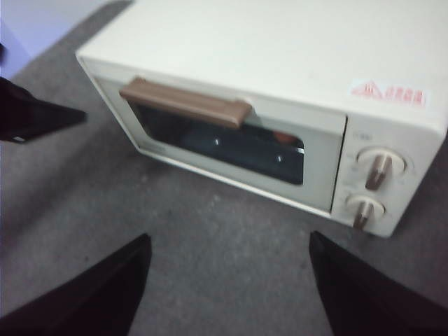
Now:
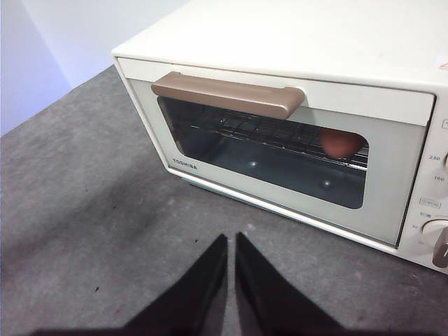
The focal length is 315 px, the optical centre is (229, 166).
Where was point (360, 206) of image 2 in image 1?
[302, 183]
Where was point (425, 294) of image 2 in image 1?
[352, 245]
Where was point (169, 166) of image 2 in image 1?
[139, 147]
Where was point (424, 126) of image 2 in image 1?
[341, 135]
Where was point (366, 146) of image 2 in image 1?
[302, 145]
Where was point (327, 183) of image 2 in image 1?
[279, 159]
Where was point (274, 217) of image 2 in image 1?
[236, 189]
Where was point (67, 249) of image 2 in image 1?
[54, 228]
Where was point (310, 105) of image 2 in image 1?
[257, 114]
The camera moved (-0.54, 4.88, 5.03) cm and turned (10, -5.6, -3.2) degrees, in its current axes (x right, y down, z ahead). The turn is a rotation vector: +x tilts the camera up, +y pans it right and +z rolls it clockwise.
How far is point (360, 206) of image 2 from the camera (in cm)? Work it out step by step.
Same point in image 1: (302, 183)
Lens distortion: small
Corrected for the turn = (302, 183) rotated by (-10, 5.6, 3.2) degrees = (335, 246)
Disparity in y = 246 - 206 = 40 px
Pixels from centre = 246 - 166 = 80 px
Depth = (focal length * move down - pixels from centre * move ahead) / disparity = (315 * 4.88 - 80 * 5.03) / 40 = (1537.2 - 402.4) / 40 = 1134.8 / 40 = 28.4 cm
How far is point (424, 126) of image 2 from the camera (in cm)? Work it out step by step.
Same point in image 1: (341, 135)
Lens distortion: small
Corrected for the turn = (341, 135) rotated by (-10, 5.6, 3.2) degrees = (377, 197)
Disparity in y = 197 - 126 = 71 px
Pixels from centre = 197 - 166 = 31 px
Depth = (focal length * move down - pixels from centre * move ahead) / disparity = (315 * 4.88 - 31 * 5.03) / 71 = (1537.2 - 155.93) / 71 = 1381.27 / 71 = 19.5 cm
